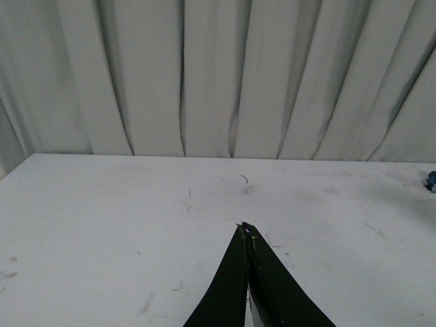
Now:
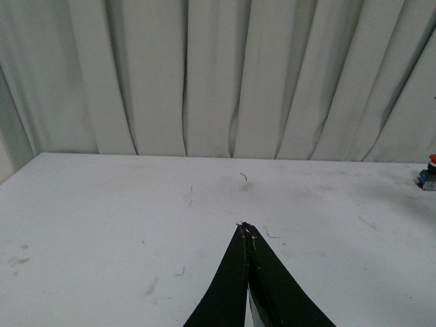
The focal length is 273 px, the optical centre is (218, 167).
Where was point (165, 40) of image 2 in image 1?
[161, 35]
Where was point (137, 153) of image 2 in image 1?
[133, 153]
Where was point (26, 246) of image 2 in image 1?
[15, 259]
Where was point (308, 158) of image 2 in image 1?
[312, 158]
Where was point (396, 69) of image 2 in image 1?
[407, 66]
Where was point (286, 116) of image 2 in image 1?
[289, 115]
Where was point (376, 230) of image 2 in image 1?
[383, 238]
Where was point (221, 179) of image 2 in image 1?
[221, 182]
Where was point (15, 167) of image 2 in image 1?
[5, 170]
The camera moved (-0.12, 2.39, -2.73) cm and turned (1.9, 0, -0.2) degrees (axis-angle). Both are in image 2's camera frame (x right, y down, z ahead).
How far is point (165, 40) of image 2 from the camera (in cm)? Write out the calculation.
In image 1: (161, 35)
Lens distortion: small
Without the rotation = (161, 35) rotated by (-1.9, 0, 0.2) degrees = (162, 46)
Shift in y = 46 - 40 = 6 px, too small to triangulate
Depth by eye ~ 52.0 cm
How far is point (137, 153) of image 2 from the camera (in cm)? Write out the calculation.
In image 1: (133, 153)
Lens distortion: small
Without the rotation = (133, 153) rotated by (-1.9, 0, 0.2) degrees = (133, 162)
Shift in y = 162 - 153 = 9 px, too small to triangulate
Depth by eye ~ 68.7 cm
